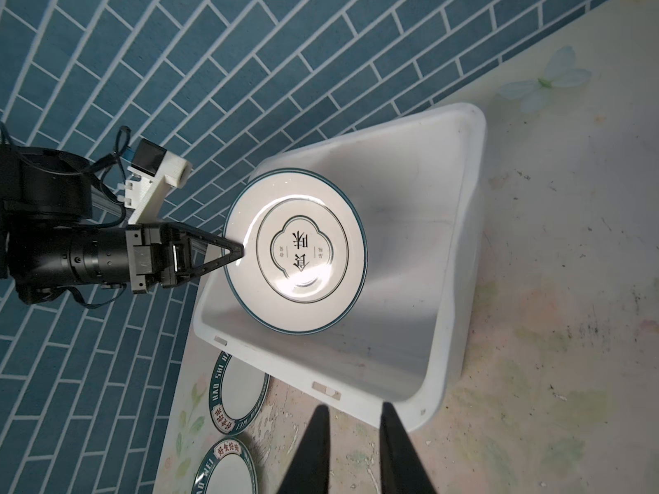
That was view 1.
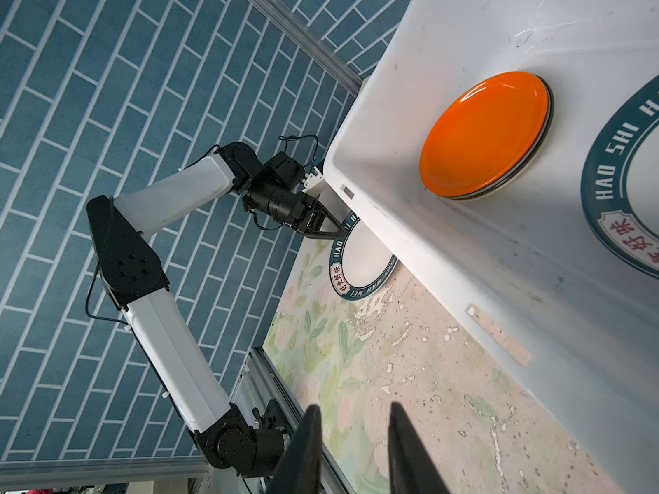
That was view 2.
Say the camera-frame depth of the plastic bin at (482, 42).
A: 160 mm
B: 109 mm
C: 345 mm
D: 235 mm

C

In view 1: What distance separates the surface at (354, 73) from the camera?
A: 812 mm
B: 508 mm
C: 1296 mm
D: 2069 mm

B

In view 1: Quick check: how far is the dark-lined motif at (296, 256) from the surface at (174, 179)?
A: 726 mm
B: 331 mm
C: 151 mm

C

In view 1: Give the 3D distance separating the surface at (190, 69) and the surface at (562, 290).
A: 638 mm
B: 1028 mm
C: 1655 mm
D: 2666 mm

A

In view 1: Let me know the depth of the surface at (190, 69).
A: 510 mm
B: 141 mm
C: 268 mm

A

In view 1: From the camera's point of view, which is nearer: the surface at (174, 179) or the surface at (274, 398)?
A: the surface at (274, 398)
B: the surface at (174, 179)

B

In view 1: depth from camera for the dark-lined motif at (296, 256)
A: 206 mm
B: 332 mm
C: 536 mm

B

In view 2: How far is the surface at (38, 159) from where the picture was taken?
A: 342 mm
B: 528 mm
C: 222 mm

B

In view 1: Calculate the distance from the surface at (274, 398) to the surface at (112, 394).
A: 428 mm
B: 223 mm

A

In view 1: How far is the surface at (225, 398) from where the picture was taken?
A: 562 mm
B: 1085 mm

A

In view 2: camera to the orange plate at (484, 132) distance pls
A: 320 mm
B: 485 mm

A

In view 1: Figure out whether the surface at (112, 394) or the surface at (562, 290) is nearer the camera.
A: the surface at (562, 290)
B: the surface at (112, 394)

A

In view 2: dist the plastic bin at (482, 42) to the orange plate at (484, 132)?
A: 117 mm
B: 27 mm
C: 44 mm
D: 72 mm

A

